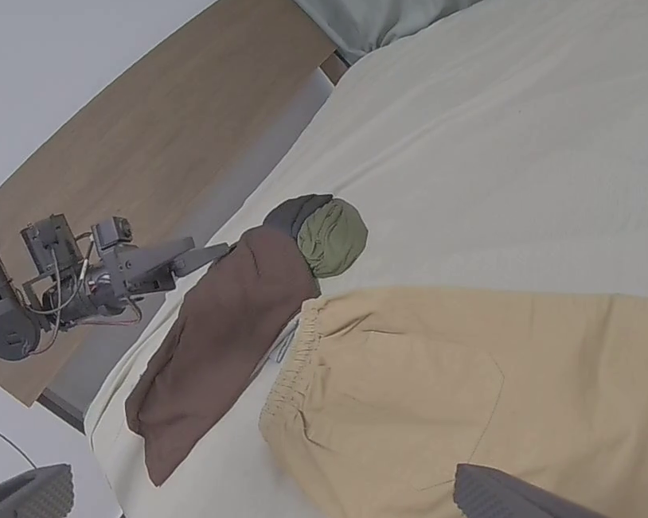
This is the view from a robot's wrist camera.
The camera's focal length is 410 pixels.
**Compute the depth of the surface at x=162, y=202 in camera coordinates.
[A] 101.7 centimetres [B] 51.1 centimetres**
A

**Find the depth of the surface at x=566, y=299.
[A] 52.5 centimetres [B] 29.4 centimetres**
B

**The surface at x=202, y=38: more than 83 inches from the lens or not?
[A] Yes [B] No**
B

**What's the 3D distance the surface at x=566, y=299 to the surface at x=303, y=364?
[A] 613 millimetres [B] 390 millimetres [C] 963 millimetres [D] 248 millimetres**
D

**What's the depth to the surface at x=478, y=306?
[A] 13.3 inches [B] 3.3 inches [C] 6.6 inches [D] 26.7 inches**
A

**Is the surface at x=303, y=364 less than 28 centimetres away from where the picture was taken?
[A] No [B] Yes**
A

